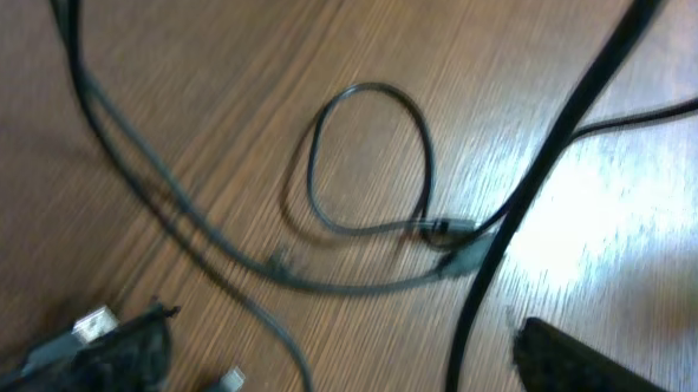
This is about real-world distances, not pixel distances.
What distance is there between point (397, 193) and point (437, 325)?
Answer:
7.1 cm
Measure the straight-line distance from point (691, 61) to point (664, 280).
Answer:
17.6 cm
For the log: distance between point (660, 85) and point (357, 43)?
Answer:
21.7 cm
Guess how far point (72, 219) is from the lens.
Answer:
18.0 cm
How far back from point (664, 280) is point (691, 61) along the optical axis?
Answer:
6.4 cm
